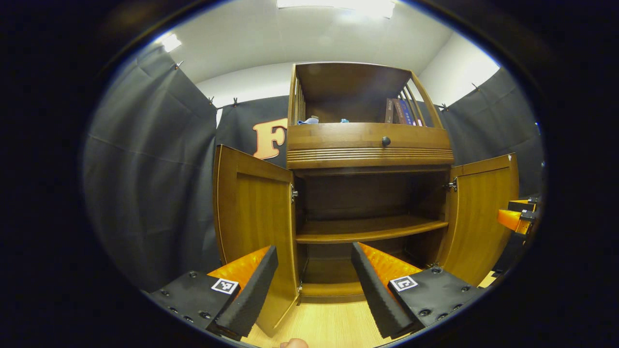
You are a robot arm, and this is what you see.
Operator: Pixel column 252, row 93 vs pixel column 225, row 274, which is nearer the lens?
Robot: Pixel column 225, row 274
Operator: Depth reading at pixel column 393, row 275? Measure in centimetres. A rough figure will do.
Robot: 7 cm
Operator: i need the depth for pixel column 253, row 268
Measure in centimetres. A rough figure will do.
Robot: 9 cm
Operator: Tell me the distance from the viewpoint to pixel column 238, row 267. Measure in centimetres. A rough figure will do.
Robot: 8 cm
